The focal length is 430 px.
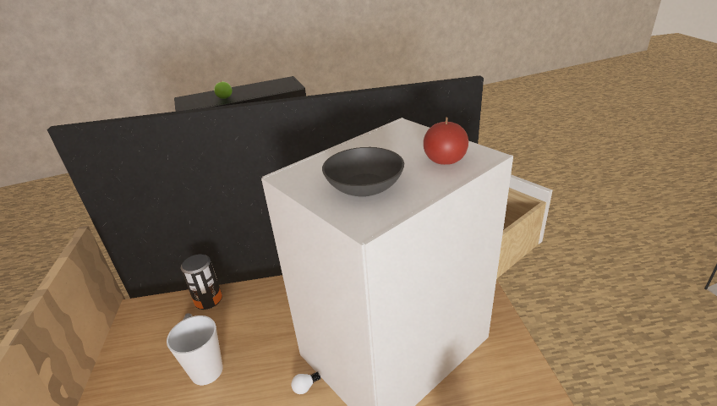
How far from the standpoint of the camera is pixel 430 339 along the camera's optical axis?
731mm

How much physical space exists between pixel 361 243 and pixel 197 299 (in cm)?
64.3

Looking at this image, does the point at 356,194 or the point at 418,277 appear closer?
the point at 356,194

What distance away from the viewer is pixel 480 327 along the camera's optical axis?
2.819ft

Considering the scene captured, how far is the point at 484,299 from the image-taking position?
820 millimetres

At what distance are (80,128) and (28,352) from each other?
44.6cm

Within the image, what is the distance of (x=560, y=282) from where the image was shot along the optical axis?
6.305 feet

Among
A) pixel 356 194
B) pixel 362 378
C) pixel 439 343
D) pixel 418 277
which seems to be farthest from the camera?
pixel 439 343

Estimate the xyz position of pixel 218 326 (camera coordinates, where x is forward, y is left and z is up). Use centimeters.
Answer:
(98.6, 31.8, -27.9)

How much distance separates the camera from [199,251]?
1.12m

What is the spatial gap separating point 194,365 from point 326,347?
0.863ft

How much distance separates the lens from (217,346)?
844 millimetres

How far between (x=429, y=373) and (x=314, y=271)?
1.005 feet

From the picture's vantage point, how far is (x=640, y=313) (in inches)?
68.89

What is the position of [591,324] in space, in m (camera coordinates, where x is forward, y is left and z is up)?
(1.721, -0.924, -0.481)

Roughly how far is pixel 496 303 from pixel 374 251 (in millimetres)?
563

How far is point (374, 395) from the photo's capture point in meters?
0.68

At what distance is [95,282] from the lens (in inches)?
38.17

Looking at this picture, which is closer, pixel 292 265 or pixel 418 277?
pixel 418 277

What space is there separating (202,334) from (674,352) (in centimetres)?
166.0

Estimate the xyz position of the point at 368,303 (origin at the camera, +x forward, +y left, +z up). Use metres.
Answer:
(0.572, -0.013, -0.132)

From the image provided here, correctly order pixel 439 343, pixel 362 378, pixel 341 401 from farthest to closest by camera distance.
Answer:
pixel 341 401
pixel 439 343
pixel 362 378

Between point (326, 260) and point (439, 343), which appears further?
point (439, 343)
